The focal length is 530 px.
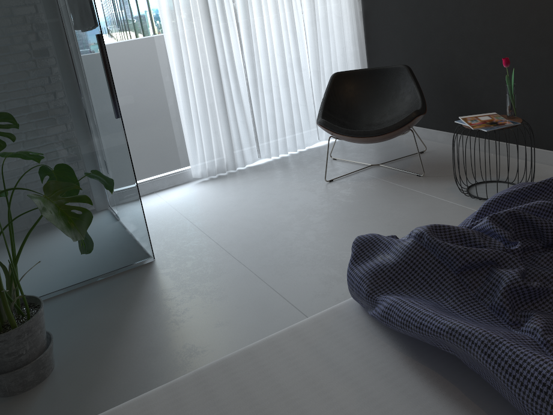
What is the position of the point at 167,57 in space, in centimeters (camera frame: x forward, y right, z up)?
(401, -85, 116)

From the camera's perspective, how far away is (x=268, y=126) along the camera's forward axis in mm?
4443

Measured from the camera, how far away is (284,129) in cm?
452

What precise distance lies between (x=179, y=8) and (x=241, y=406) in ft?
10.7

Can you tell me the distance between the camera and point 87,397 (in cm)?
204

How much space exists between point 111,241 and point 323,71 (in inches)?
99.4

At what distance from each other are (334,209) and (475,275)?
2.03 meters

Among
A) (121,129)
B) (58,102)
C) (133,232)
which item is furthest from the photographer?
(133,232)

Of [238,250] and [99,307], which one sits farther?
[238,250]

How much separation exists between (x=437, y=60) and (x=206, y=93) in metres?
1.82

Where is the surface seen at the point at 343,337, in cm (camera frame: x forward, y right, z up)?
(142, 17, -34)

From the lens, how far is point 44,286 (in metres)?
2.78

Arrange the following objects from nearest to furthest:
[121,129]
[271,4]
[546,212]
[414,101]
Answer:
[546,212]
[121,129]
[414,101]
[271,4]

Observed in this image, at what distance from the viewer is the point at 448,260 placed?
135cm

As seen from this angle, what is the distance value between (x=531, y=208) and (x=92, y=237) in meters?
2.15

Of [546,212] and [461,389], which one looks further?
[546,212]

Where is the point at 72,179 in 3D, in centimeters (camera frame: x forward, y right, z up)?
(237, -91, 13)

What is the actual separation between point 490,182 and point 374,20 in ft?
6.32

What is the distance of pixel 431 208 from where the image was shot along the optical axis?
3.15m

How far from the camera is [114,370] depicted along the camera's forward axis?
7.09 ft

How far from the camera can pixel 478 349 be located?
1.06 meters

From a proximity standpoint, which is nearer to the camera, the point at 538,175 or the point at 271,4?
the point at 538,175

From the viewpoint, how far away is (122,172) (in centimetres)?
282
